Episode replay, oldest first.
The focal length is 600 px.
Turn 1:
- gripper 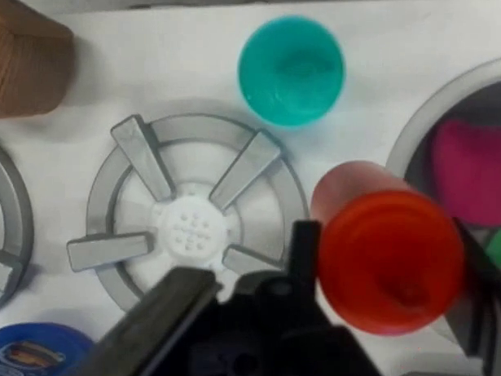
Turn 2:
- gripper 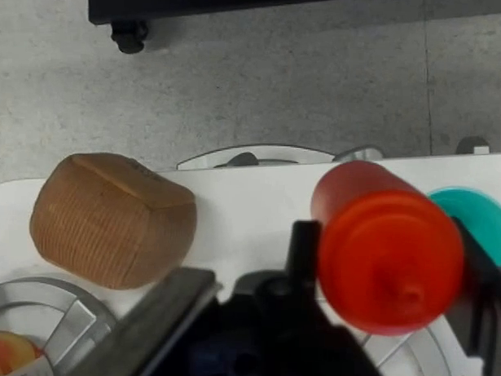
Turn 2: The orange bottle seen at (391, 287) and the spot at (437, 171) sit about 184 millimetres from each other.
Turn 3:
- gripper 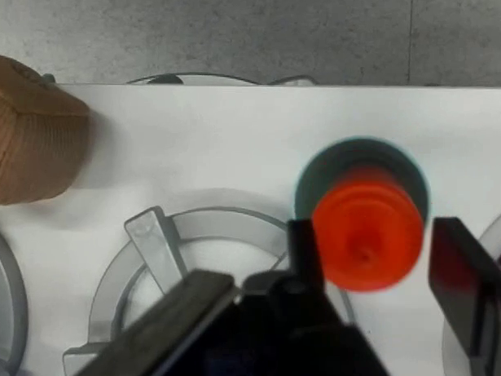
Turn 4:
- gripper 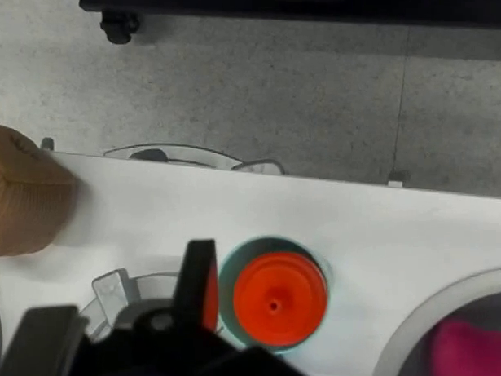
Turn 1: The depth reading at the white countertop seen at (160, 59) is 348 millimetres.
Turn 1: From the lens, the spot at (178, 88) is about 348 millimetres away.
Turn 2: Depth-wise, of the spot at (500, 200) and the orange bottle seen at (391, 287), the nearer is the orange bottle seen at (391, 287).
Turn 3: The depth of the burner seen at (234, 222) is 282 millimetres.
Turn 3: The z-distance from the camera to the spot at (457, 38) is 711 millimetres.
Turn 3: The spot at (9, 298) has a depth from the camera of 309 millimetres.
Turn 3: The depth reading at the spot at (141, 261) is 295 millimetres.
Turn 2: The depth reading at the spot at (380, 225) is 140 millimetres.
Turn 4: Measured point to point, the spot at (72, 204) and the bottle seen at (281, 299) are 155 millimetres apart.
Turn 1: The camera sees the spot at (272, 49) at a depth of 283 millimetres.
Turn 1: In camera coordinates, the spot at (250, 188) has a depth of 338 millimetres.
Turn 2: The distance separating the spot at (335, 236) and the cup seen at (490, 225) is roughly 131 millimetres.
